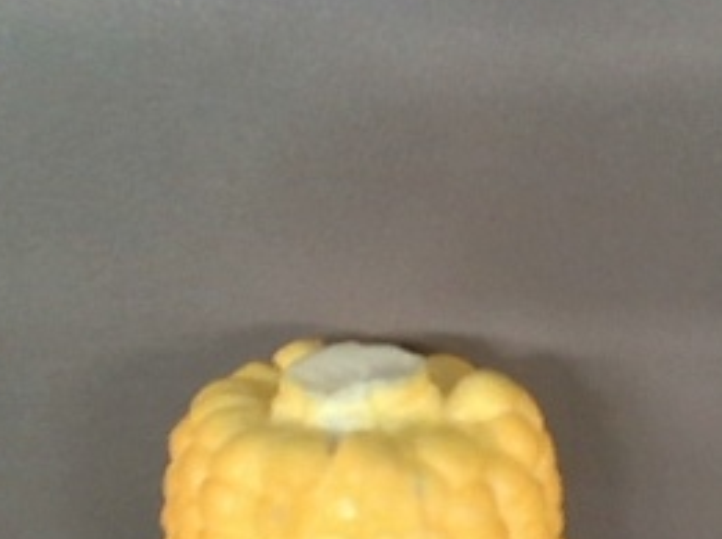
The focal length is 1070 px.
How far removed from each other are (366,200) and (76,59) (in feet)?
0.137

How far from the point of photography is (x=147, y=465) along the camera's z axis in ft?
0.536

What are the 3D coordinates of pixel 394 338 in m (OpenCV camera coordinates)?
(0.005, 0.010, 0.152)

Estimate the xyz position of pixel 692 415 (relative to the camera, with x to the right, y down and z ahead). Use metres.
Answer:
(0.047, 0.021, 0.148)

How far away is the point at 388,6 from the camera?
0.141 meters

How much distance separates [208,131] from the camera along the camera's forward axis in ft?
0.490

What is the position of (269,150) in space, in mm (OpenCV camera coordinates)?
(-12, -15, 149)

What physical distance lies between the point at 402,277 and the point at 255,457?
0.134 ft

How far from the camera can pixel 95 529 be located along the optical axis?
168 millimetres

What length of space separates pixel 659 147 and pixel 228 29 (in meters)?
0.058

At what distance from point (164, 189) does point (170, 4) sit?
24mm

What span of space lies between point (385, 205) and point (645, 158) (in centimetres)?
3.5

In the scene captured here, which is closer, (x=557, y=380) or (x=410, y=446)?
(x=410, y=446)

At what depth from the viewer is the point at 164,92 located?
14.9 cm

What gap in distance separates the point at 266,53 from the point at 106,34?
0.021m

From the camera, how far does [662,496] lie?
0.151 meters

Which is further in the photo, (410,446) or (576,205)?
(576,205)

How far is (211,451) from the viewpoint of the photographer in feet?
0.403

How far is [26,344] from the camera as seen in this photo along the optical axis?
6.35 inches

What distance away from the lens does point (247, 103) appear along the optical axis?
0.147 metres
